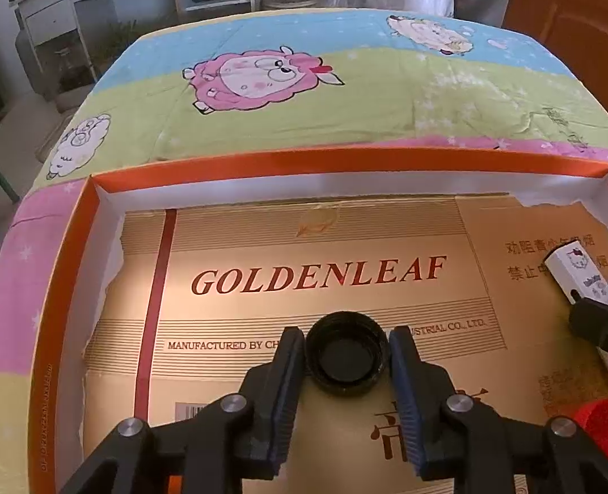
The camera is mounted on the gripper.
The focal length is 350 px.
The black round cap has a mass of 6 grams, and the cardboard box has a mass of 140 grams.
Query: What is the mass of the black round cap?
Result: The black round cap has a mass of 6 grams.
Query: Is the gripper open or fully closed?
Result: The gripper is partly open, with its fingers on either side of a black round object.
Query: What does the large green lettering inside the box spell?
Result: The lettering is red, not green; it spells GOLDENLEAF.
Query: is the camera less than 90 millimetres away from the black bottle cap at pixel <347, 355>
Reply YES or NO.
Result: NO.
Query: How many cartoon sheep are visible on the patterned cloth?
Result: Three sheep.
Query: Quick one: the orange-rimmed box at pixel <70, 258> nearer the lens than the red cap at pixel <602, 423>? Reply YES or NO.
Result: NO.
